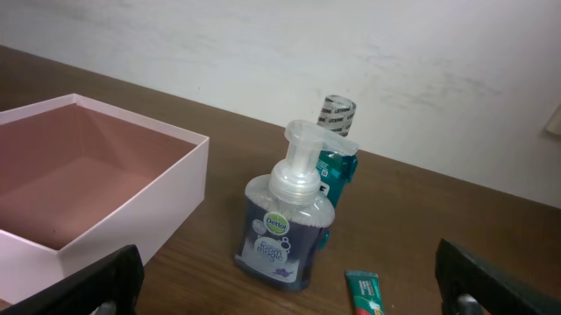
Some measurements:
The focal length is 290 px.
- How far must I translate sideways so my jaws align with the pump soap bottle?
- 1 centimetre to the right
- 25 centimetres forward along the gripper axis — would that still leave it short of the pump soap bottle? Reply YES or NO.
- NO
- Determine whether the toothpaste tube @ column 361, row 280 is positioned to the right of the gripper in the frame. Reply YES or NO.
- YES
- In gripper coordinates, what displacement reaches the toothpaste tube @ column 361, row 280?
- right by 8.7 centimetres / down by 17.2 centimetres / forward by 14.6 centimetres
